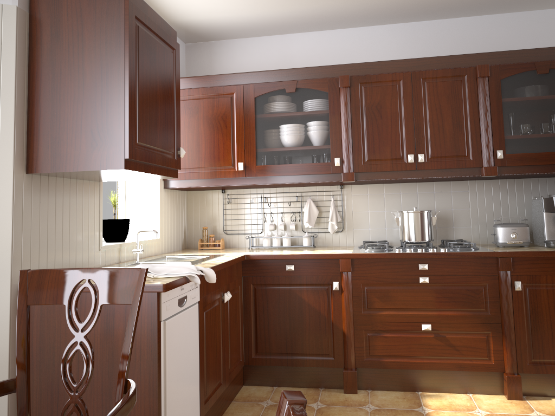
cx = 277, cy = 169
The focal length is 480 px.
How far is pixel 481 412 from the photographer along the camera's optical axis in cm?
250

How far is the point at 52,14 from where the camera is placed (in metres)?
2.01

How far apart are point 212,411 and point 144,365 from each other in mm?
793

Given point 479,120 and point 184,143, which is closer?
point 479,120

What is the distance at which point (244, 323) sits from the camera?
299cm

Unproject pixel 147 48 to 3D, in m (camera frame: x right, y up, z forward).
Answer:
(-0.57, 0.53, 2.11)

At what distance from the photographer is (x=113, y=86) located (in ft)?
6.34

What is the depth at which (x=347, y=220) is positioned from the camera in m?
3.50

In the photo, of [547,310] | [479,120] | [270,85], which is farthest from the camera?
[270,85]

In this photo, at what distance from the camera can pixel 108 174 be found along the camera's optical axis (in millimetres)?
2112

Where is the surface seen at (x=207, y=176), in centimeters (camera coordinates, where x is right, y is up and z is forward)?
(-47, -5, 324)

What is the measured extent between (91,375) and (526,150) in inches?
106

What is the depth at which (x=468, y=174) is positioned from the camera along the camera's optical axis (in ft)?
9.70

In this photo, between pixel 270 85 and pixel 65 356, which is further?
pixel 270 85

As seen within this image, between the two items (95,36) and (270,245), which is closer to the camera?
(95,36)

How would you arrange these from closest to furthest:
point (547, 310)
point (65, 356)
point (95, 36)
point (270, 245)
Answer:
point (65, 356) → point (95, 36) → point (547, 310) → point (270, 245)

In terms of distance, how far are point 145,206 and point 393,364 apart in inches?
73.2

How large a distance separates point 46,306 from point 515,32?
3.37m

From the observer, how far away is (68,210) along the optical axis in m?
2.24

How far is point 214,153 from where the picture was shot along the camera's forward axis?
10.7ft

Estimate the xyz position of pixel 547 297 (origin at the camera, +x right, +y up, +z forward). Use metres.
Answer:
(1.52, -0.72, 2.70)

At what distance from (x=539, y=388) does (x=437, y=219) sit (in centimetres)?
117

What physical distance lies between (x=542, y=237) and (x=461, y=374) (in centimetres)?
98
